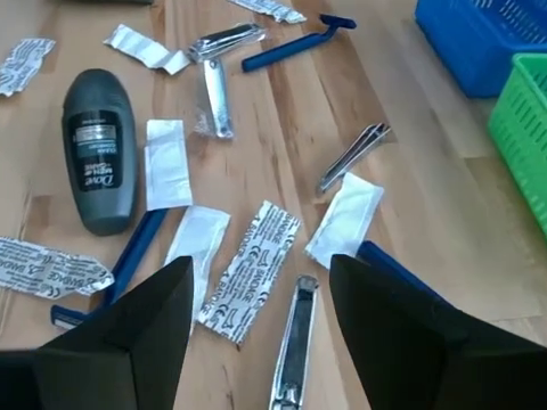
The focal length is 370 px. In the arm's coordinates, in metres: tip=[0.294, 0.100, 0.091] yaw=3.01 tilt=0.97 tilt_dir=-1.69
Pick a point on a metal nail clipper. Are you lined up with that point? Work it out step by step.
Metal nail clipper: at (290, 376)
Where the gripper would land if lowered vertically: (255, 352)
Offset right in the image ≈ 0.017 m
Offset up in the image ≈ -0.012 m
Image right, in the arm's axes = (cos(yaw), sin(yaw)) = (cos(3.01), sin(3.01)) = (-0.991, 0.131)
Image up, in the arm's axes = (-sin(yaw), cos(yaw)) = (-0.131, -0.991)
Move = offset right · image right + offset up · image up = 0.017 · (-0.991, 0.131) + (-0.012) · (-0.131, -0.991) = (-0.015, 0.014) m
Target = tip + move = (0.294, 0.100) + (-0.015, 0.014) = (0.279, 0.114) m
Distance to move = √((-0.015)² + 0.014²) = 0.021 m
Lined up (within 0.02 m)? 0.021 ≥ 0.02, so no
